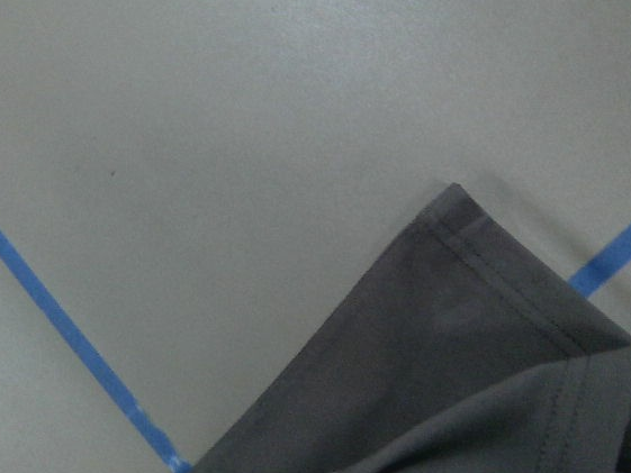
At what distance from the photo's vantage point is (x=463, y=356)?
0.214 meters

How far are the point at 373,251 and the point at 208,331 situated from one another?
0.087 meters

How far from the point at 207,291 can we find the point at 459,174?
4.96 inches

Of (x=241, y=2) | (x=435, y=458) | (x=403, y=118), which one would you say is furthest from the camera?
(x=241, y=2)

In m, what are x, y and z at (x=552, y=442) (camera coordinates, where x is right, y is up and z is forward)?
(0.088, -0.077, 0.194)

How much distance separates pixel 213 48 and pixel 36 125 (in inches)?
4.15

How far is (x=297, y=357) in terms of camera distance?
0.233m

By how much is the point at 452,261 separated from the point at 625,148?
79 mm

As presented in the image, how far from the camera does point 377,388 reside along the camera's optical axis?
8.76 inches

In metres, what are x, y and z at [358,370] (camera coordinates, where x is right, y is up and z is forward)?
(0.018, -0.058, 0.224)

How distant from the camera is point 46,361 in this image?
0.267 meters

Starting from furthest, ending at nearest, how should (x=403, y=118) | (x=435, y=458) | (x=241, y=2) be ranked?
(x=241, y=2) > (x=403, y=118) > (x=435, y=458)

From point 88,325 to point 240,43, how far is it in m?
0.159

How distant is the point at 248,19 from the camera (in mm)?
245

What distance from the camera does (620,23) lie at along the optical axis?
0.207 m

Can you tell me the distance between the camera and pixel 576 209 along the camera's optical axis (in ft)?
0.681

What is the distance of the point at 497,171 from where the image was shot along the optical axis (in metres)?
0.215

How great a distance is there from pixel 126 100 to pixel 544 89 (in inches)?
7.61

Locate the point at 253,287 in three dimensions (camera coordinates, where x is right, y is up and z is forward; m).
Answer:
(-0.029, -0.023, 0.240)

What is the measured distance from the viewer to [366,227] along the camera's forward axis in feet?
0.747

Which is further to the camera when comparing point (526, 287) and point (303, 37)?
point (303, 37)

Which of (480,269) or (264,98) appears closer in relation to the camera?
(480,269)

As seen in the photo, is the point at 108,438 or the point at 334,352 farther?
the point at 108,438
